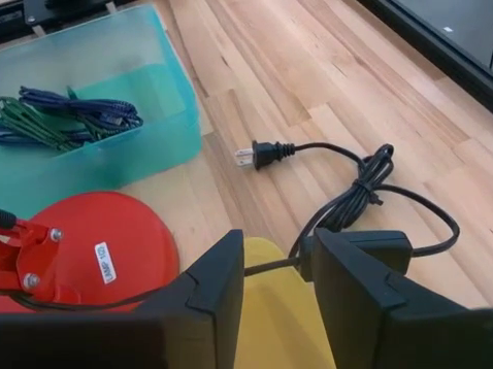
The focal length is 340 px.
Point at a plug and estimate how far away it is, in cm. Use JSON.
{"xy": [265, 153], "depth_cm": 29.8}
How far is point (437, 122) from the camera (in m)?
0.32
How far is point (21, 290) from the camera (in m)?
0.19
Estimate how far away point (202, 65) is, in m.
0.40
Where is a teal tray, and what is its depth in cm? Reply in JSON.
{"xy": [109, 58], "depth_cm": 39.8}
